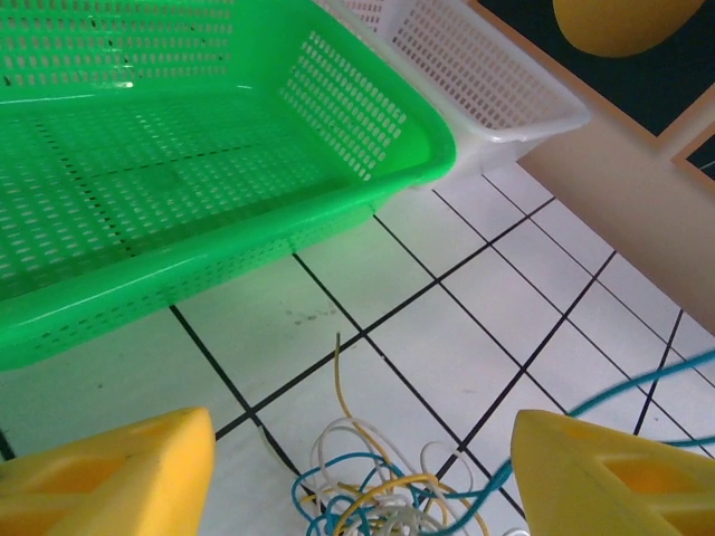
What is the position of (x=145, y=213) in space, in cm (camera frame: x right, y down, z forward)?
(-14.4, -3.9, 30.1)

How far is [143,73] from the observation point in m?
0.36

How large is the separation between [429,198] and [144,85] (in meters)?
0.28

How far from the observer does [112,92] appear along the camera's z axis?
1.153 ft

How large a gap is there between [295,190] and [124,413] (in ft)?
0.71

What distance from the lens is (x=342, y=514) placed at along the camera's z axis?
0.704ft

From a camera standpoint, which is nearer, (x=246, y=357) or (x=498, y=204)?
(x=246, y=357)

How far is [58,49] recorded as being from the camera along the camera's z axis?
0.31m

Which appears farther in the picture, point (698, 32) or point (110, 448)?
point (698, 32)

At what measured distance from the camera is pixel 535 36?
0.59 meters

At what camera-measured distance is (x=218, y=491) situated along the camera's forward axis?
220 millimetres

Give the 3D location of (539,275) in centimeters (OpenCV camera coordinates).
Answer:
(18.8, 0.5, 45.1)

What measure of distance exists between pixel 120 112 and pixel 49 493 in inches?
14.09

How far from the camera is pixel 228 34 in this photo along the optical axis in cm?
39.7

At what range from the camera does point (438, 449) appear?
0.28 meters

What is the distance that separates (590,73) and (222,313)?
0.56 m

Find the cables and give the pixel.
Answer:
(380, 491)
